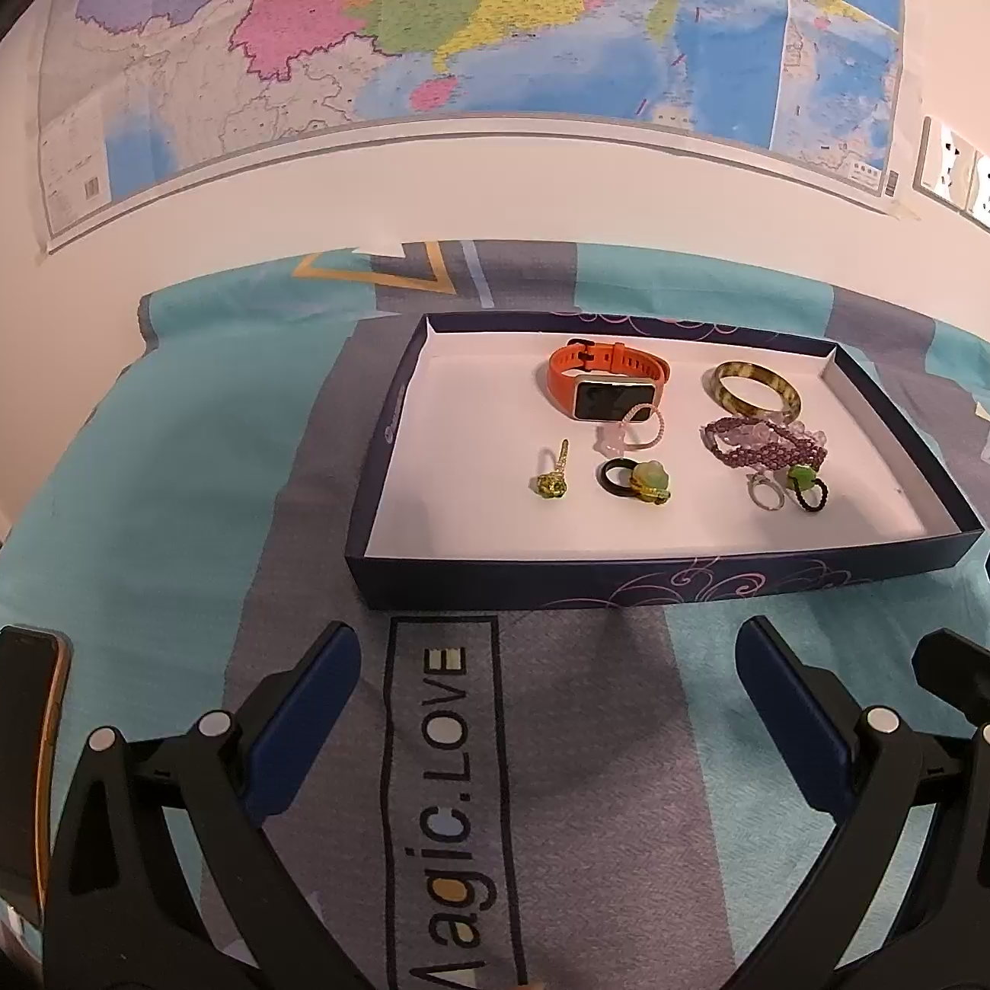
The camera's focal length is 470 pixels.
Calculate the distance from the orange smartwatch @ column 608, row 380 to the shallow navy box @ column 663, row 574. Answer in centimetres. 12 centimetres
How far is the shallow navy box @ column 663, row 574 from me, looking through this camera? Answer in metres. 0.15 metres
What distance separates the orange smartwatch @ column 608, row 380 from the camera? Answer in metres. 0.23 metres
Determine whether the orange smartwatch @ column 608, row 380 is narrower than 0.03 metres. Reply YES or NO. NO
